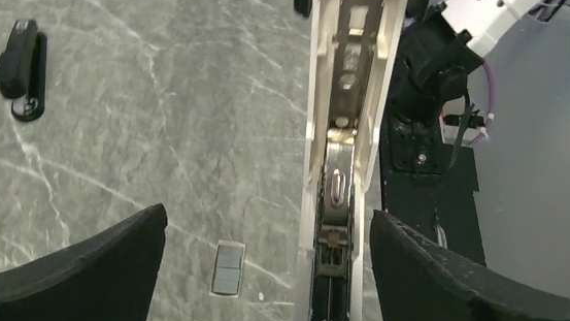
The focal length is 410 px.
To fit around the staples @ [228, 268], the fingers should spread 3.0 centimetres.
The span of the staples @ [228, 268] along its longest direction is 5.7 centimetres.
The open stapler @ [341, 179] sits 16.4 centimetres from the camera.
A string stretched from the open stapler @ [341, 179] to the staples @ [228, 268] would measure 29.7 centimetres.
